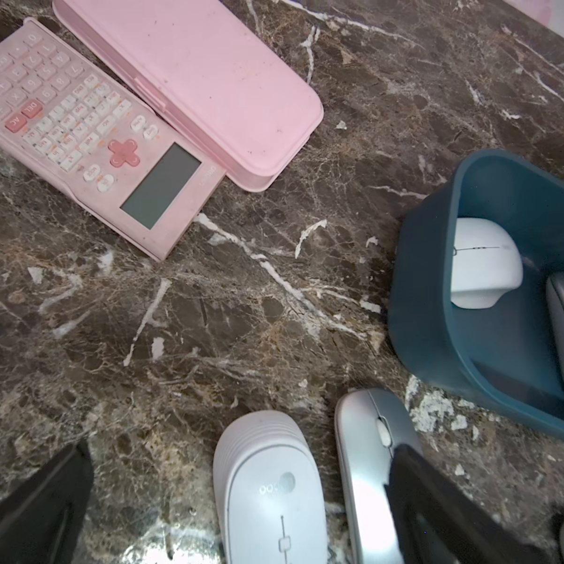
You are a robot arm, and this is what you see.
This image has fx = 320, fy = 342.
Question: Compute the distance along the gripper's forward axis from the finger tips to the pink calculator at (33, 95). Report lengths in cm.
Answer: Estimated 16.3 cm.

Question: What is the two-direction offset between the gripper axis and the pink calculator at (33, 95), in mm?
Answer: In the gripper's frame, pointing the fingers straight at the pink calculator at (33, 95) calls for a shift of 128 mm to the left and 96 mm up.

